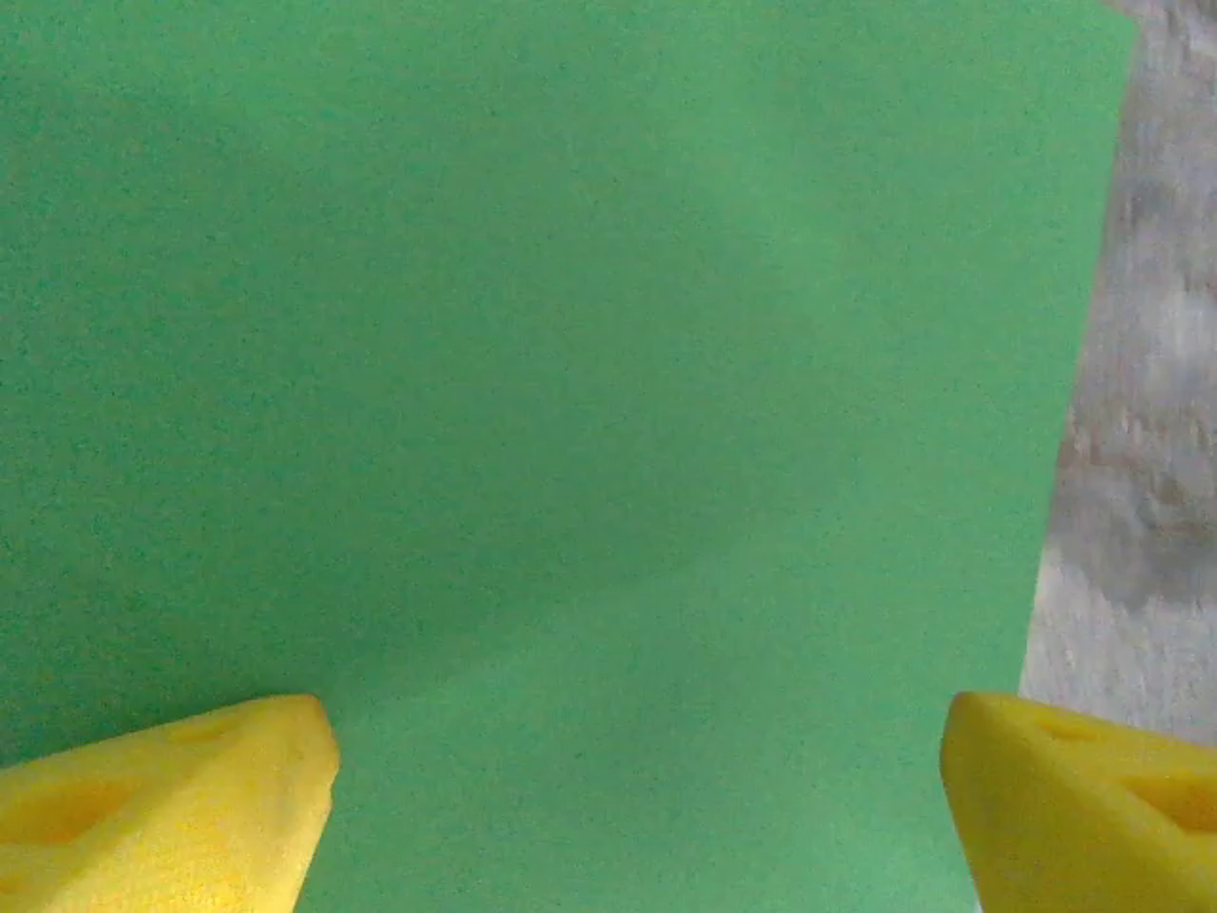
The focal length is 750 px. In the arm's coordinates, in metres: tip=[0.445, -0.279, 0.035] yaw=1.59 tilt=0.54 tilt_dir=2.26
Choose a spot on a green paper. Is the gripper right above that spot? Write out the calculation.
Green paper: pixel (556, 385)
Going straight down, the gripper lands at: (583, 692)
Error right in the image ≈ -0.004 m
Error up in the image ≈ 0.043 m
Image right, in the arm's axes = (cos(yaw), sin(yaw)) = (cos(1.59), sin(1.59)) = (-0.019, 1.000)
Image up, in the arm's axes = (-sin(yaw), cos(yaw)) = (-1.000, -0.019)
Move = error right * image right + error up * image up = -0.004 * (-0.019, 1.000) + 0.043 * (-1.000, -0.019) = (-0.043, -0.005) m
Target = tip + move = (0.445, -0.279) + (-0.043, -0.005) = (0.402, -0.284) m
Distance to move = sqrt((-0.043)^2 + (-0.005)^2) = 0.043 m
Lined up (within 0.02 m)? 0.043 >= 0.02, so no
